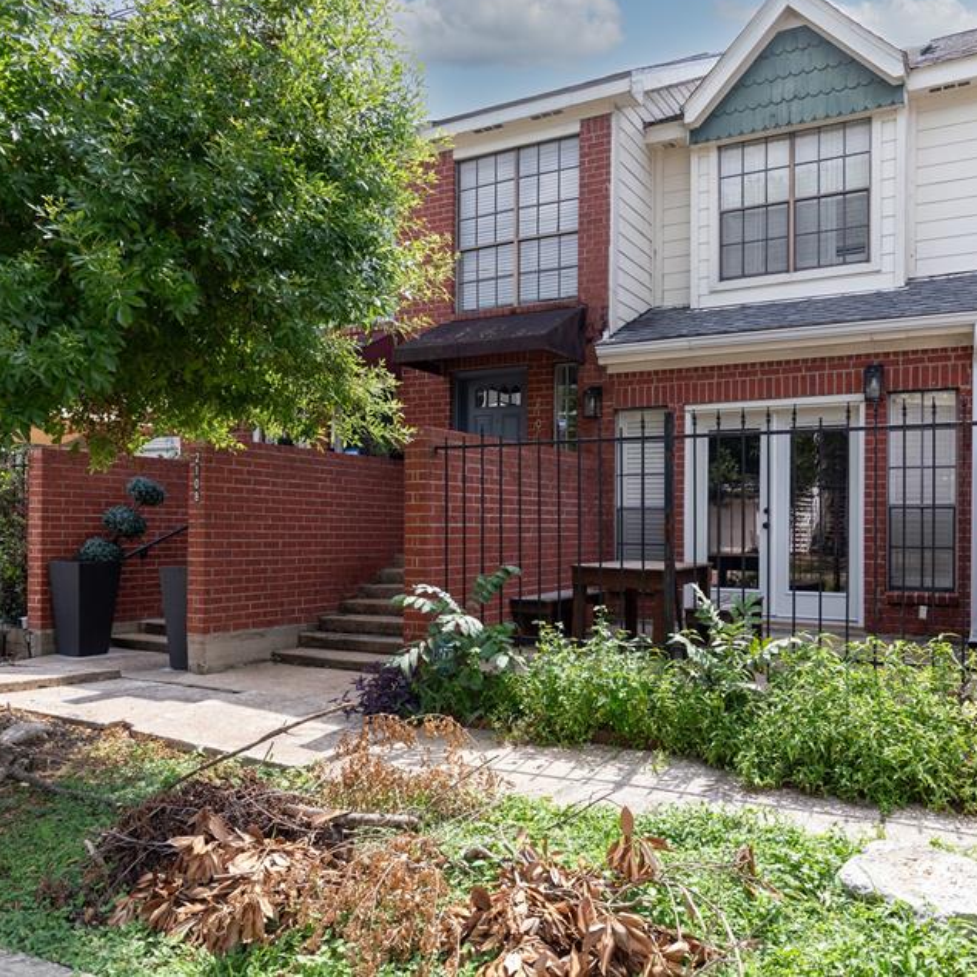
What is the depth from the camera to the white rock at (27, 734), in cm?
503.5
